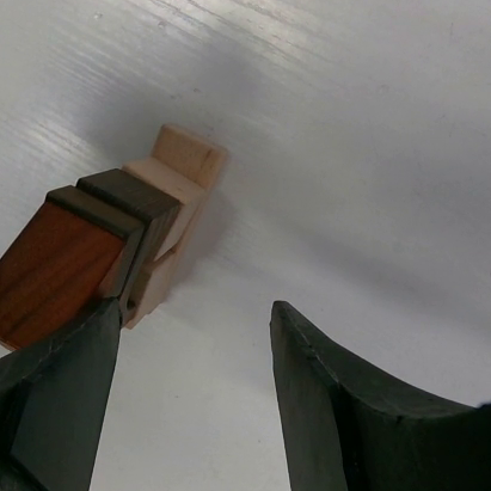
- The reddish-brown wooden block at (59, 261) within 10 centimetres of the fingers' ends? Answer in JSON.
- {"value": true}
